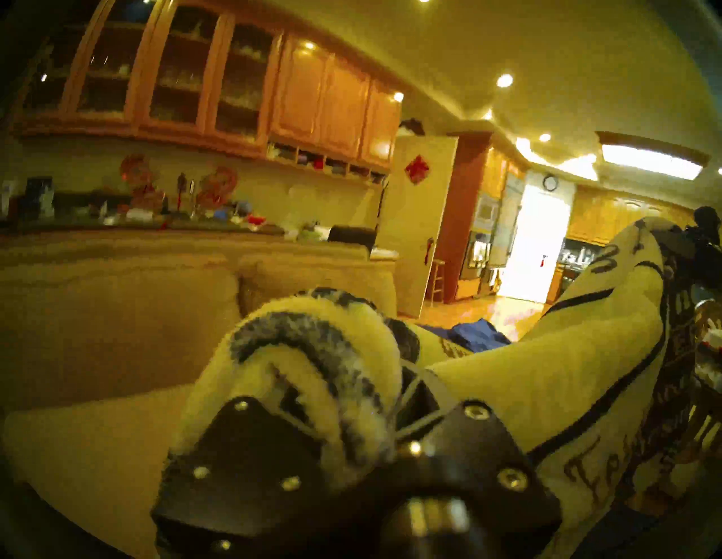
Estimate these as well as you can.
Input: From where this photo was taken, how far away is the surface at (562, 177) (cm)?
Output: It's roughly 443 centimetres from the lens.
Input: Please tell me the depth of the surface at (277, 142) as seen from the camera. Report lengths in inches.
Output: I'd estimate 78 inches.
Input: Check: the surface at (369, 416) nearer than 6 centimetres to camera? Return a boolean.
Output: false
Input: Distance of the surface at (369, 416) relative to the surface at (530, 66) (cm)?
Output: Just about 333 centimetres.
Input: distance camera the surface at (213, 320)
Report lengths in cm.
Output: 64 centimetres, roughly.
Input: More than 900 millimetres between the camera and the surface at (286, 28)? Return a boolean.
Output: true
